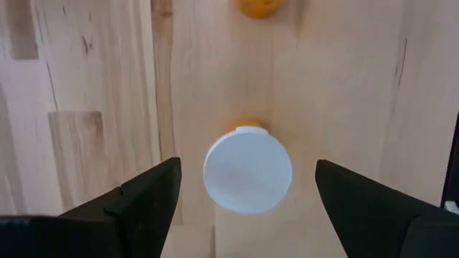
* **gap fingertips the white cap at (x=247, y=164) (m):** 0.009
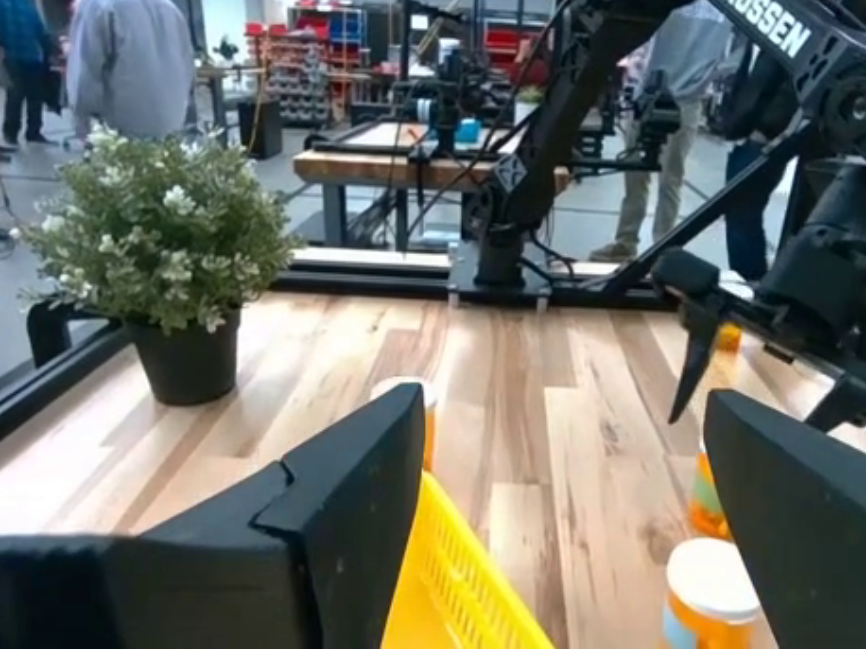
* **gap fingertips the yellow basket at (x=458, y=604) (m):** 0.240
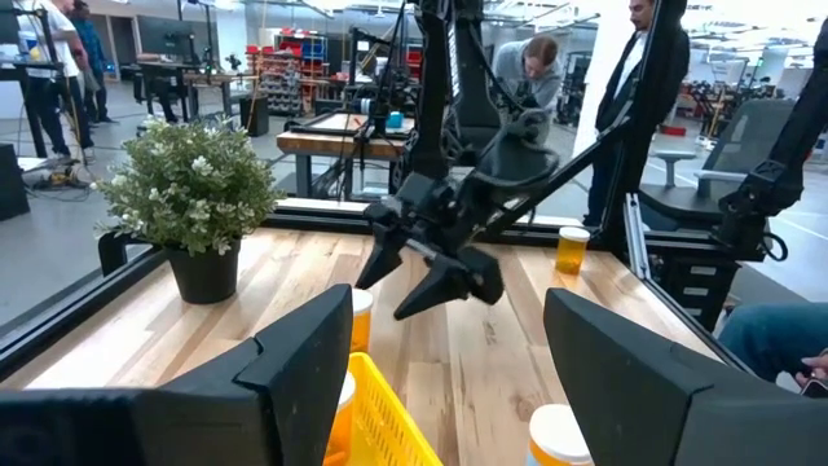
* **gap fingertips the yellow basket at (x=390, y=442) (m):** 0.234
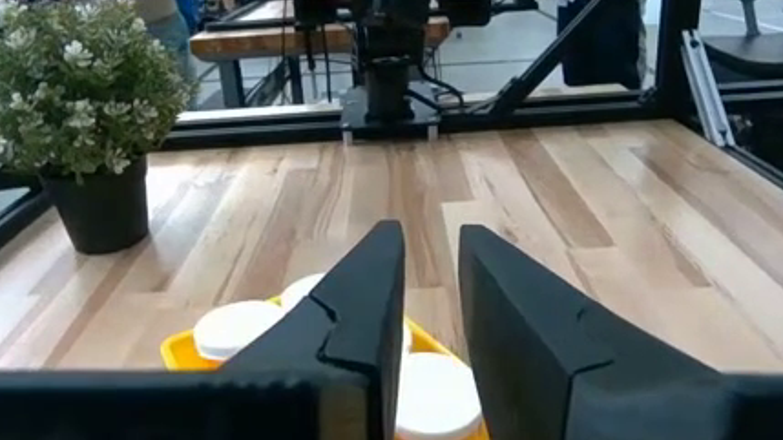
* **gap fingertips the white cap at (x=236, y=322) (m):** 0.208
